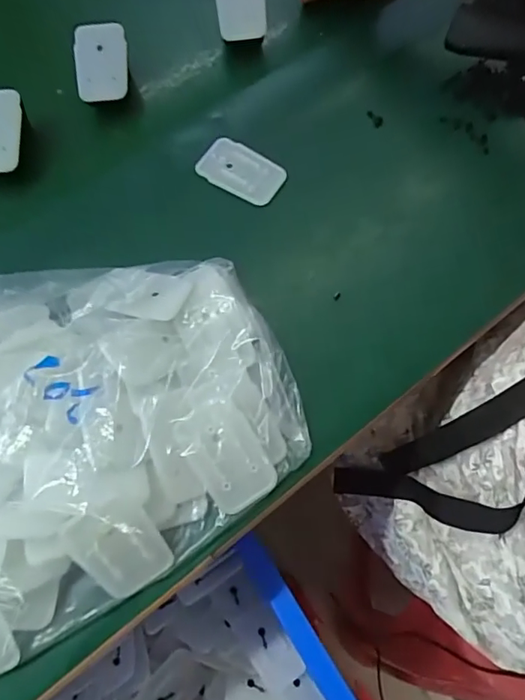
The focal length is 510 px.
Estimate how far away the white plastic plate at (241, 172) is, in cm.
42.9
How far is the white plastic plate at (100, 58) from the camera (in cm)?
44.2
